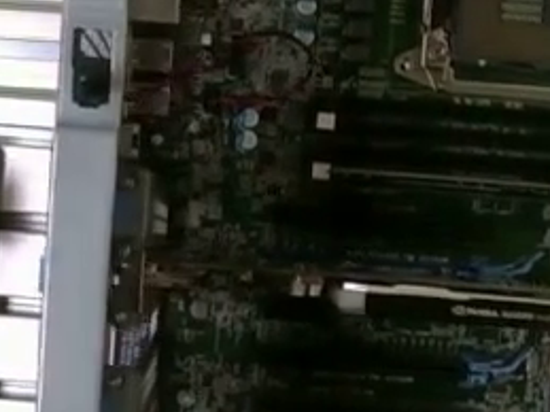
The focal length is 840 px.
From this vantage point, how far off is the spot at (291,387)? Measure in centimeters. Around 36.5 centimeters.
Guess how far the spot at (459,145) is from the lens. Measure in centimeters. Roughly 37.3 centimeters.
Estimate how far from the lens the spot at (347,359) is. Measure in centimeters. It's 36.8 centimeters away.
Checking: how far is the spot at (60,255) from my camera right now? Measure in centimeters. Close to 21.3 centimeters.
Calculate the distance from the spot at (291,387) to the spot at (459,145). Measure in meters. approx 0.127 meters
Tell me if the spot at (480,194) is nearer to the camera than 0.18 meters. No.
